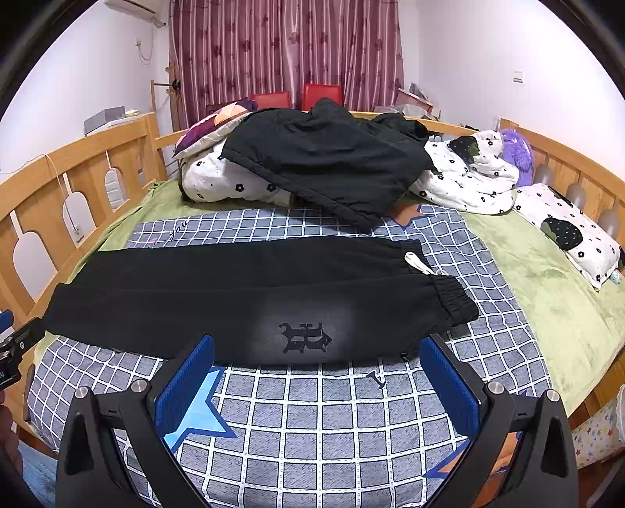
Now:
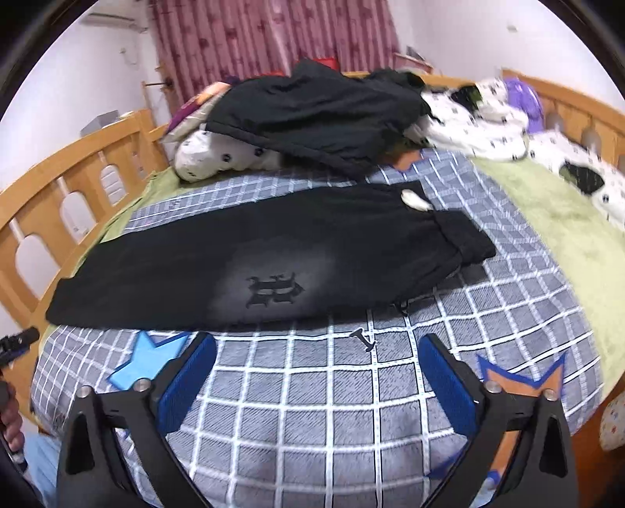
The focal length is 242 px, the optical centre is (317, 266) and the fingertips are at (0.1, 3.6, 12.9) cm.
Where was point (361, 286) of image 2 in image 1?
[376, 339]
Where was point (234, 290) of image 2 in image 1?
[270, 335]
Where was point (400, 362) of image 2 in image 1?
[404, 397]
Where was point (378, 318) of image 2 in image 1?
[386, 363]
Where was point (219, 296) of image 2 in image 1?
[255, 339]
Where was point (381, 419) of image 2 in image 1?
[391, 437]
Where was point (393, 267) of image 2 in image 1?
[401, 325]
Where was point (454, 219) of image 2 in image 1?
[449, 286]
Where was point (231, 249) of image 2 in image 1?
[258, 293]
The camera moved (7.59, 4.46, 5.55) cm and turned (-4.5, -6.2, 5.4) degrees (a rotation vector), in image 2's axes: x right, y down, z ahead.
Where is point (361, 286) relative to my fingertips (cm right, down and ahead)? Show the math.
In image 1: (376, 339)
Lens distortion: too large to triangulate
Depth by eye ≈ 25.4 cm
Right of the camera = (x − centre x) × depth / focal length = (361 − 317) × 25.4 / 242 = 4.6 cm
Down from the camera = (y − centre y) × depth / focal length = (286 − 266) × 25.4 / 242 = 2.1 cm
Offset = (right, down, depth) − fingertips = (4.6, 2.1, 25.4) − (0.1, 3.6, 12.9) = (4.5, -1.5, 12.5) cm
If I closed now, would that point be between the fingertips? no
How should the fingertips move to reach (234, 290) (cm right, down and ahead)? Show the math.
In image 1: (270, 335)
Lens distortion: small
Corrected for the turn = (270, 335) rotated by (4.5, 6.2, -5.4) degrees = (303, 317)
Disparity in x = 303 − 234 = 69 px
Pixels from centre = 303 − 317 = -14 px
Depth = (focal length × move right − pixels from centre × move ahead) / disparity = (242 × 7.59 − (-14) × 5.55) / 69 = (1836.78 − (-77.7)) / 69 = 1914.48 / 69 = 27.7 cm
Right of the camera ≈ -9.9 cm
Down from the camera ≈ 2.9 cm
Offset = (right, down, depth) − fingertips = (-9.9, 2.9, 27.7) − (0.1, 3.6, 12.9) = (-10.0, -0.7, 14.8) cm
If I closed now, would that point be between the fingertips? no
